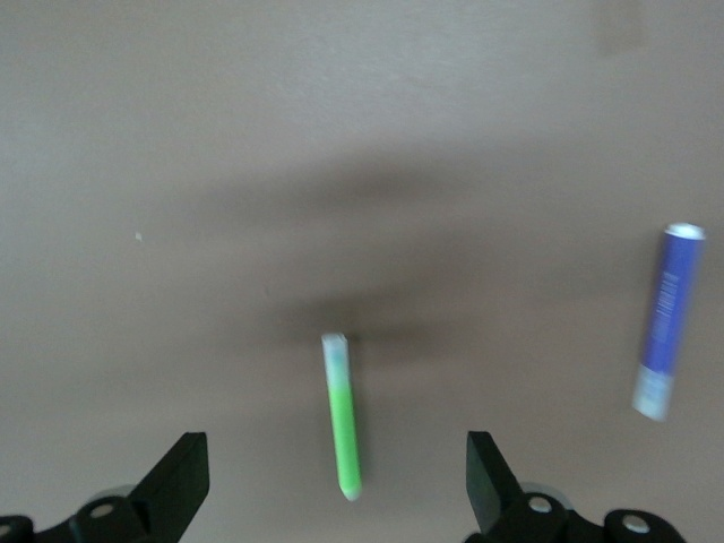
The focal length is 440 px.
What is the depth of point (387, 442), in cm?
32.6
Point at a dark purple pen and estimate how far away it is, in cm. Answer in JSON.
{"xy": [666, 320], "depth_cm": 27.4}
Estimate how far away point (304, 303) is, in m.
0.29
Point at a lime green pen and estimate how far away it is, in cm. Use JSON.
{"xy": [341, 415], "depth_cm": 30.8}
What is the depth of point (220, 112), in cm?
24.5
